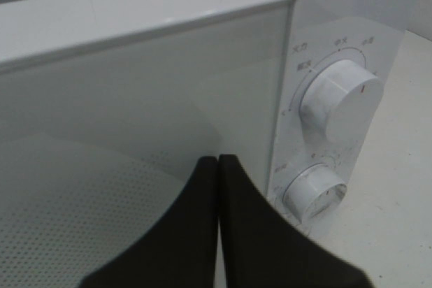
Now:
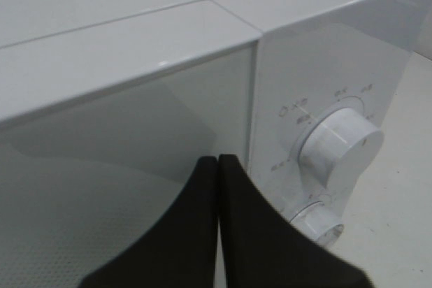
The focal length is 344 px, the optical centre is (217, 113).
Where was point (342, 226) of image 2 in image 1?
[345, 186]
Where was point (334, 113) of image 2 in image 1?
[334, 64]
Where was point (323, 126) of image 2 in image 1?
[322, 76]
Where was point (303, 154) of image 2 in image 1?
[303, 104]
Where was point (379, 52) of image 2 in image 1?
[379, 3]
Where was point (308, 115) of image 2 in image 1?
[308, 63]
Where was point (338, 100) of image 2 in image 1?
[338, 50]
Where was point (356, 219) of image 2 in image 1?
[365, 198]
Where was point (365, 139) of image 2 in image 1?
[363, 86]
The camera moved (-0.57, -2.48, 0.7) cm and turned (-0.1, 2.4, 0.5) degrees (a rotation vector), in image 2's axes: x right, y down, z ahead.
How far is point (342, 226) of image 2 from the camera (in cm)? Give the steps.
In image 1: (345, 186)
Lens distortion: small
Corrected for the turn = (345, 186) rotated by (0.1, -2.4, -0.5) degrees = (329, 183)
Disparity in y = 183 - 226 = -43 px
Pixels from centre = 183 - 113 = 70 px
Depth = (focal length * move down - pixels from centre * move ahead) / disparity = (344 * (-2.48) - 70 * 0.7) / (-43) = (-853.12 - 49) / (-43) = -902.12 / (-43) = 21.0 cm
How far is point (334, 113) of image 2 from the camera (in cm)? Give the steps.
In image 1: (334, 64)
Lens distortion: small
Corrected for the turn = (334, 64) rotated by (0.1, -2.4, -0.5) degrees = (318, 63)
Disparity in y = 63 - 113 = -50 px
Pixels from centre = 63 - 113 = -50 px
Depth = (focal length * move down - pixels from centre * move ahead) / disparity = (344 * (-2.48) - (-50) * 0.7) / (-50) = (-853.12 - (-35)) / (-50) = -818.12 / (-50) = 16.4 cm
